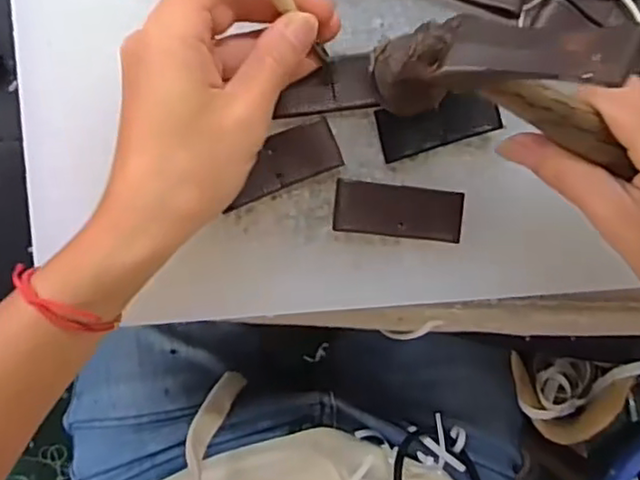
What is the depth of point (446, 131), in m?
0.314
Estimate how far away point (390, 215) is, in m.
0.317
